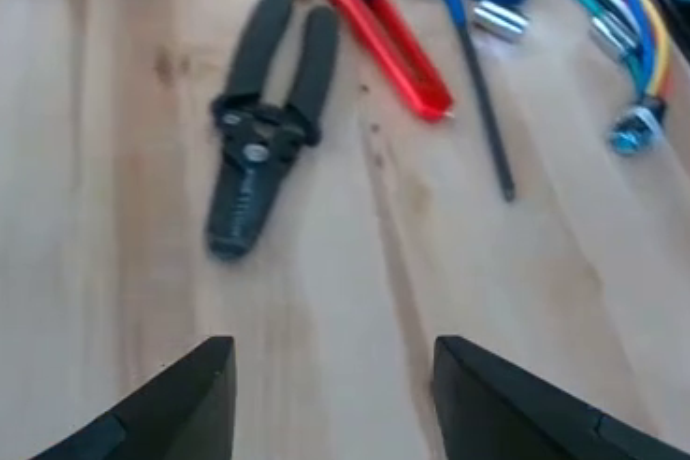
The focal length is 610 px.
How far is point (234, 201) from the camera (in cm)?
24.4
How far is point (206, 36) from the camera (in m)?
0.302
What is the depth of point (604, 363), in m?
0.247
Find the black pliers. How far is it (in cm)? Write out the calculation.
Pixel: (266, 129)
Endpoints: (212, 107), (302, 145)
Apparent size = sqrt((302 - 212)^2 + (145 - 107)^2) = 98 px
Actual size: about 4.3 cm
Distance from the camera = focal length * actual size / apparent size = 610 * 4.3 / 98 = 26.8 cm
